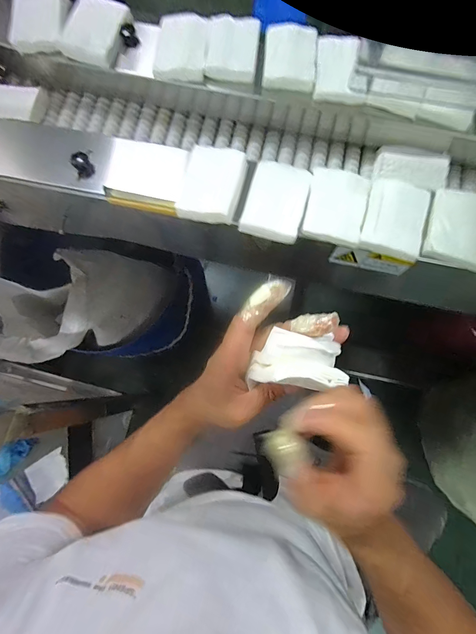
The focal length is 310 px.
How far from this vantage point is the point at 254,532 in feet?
1.097

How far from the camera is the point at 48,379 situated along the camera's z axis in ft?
3.343

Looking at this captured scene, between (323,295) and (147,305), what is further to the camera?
(323,295)

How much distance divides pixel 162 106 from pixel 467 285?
1216 millimetres

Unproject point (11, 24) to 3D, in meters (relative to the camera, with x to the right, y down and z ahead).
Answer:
(-0.335, -0.434, 0.462)

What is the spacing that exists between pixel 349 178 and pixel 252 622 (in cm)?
45.3

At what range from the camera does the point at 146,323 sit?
895 millimetres

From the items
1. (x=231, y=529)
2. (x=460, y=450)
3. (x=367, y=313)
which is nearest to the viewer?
(x=231, y=529)

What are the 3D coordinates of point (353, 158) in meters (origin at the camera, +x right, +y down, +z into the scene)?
(0.187, -0.258, 0.508)

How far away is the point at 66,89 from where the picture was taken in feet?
1.779

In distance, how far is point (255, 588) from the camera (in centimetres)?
23.9

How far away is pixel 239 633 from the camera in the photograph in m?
0.197

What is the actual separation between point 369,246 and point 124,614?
41.9 cm

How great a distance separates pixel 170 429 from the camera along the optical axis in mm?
352

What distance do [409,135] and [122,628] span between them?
654mm

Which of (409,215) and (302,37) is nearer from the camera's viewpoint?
(409,215)

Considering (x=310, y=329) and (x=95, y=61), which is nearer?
(x=310, y=329)

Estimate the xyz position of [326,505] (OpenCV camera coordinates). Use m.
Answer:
(0.067, 0.141, 0.234)

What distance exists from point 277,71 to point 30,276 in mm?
930

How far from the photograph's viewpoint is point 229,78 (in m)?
0.449

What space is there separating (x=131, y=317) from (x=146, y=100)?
507mm

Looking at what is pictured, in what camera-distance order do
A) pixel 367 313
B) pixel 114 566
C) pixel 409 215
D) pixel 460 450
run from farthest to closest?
1. pixel 367 313
2. pixel 460 450
3. pixel 409 215
4. pixel 114 566

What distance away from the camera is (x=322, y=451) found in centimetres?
22.4
